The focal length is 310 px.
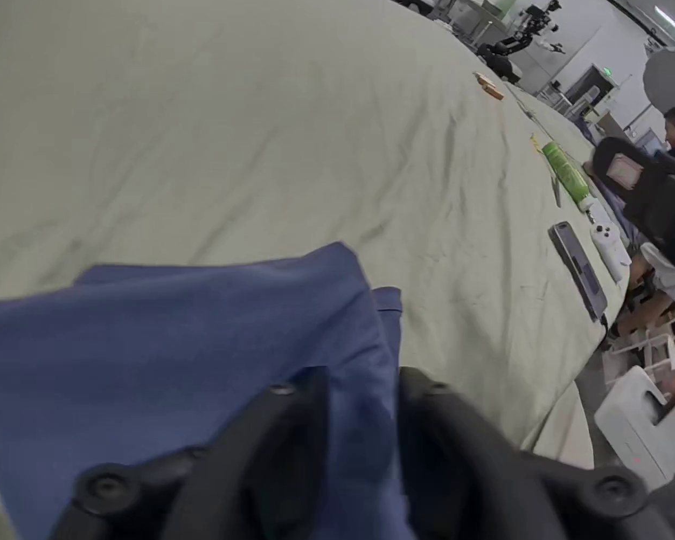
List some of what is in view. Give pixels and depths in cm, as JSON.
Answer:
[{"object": "blue shirt", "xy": [173, 360], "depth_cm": 13.6}]

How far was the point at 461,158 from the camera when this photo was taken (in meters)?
0.371

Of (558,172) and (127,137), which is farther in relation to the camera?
(558,172)

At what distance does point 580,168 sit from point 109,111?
1847mm

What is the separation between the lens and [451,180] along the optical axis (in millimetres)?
335

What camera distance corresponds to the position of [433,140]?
0.362 meters

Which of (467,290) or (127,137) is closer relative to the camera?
(127,137)

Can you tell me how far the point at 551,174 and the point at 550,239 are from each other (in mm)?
255

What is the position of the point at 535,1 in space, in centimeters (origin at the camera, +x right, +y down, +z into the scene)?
(302.4, -413.5, 275.2)

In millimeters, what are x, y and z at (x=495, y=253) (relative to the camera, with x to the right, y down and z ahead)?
(175, -16, 308)

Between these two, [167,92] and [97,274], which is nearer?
[97,274]

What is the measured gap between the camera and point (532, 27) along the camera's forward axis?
259.8cm

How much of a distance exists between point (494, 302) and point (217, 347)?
0.811ft

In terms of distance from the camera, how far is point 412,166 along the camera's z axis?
316 millimetres

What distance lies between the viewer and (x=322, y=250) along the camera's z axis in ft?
0.716

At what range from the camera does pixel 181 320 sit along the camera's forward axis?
15.1cm

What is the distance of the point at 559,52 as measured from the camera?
2738 millimetres

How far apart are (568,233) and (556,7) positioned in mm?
4589
